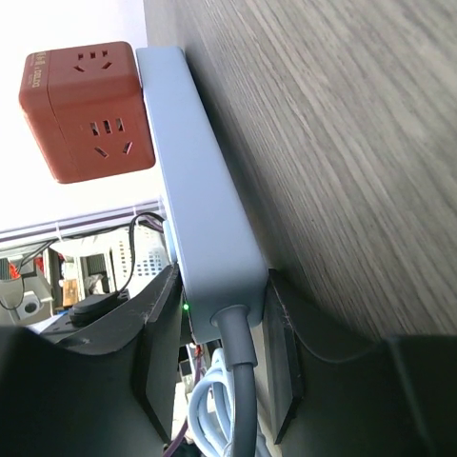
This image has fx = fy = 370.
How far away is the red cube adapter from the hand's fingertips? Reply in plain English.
The gap between the jaw tips and the red cube adapter is about 10.7 cm.
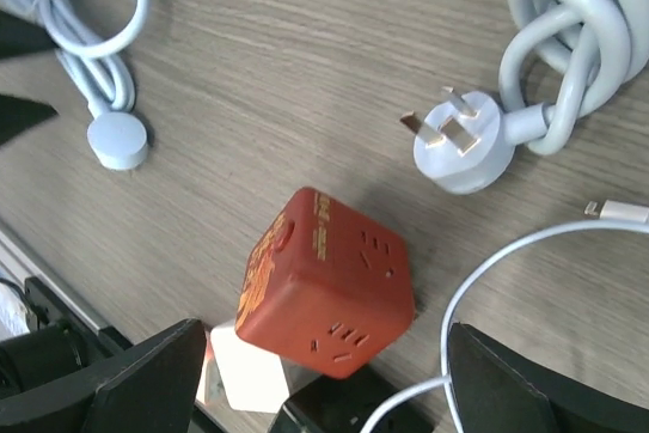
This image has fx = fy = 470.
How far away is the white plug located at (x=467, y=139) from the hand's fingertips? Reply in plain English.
The gap between the jaw tips and the white plug located at (x=467, y=139) is about 8.7 cm.
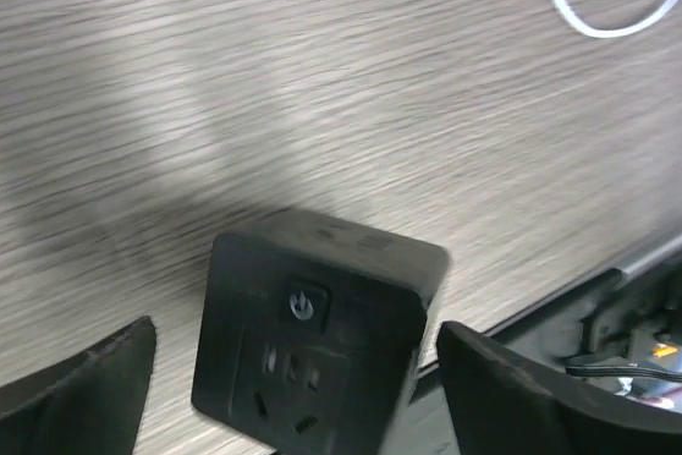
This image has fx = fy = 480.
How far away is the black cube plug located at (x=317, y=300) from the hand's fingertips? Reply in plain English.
The gap between the jaw tips and the black cube plug is about 3.0 cm.
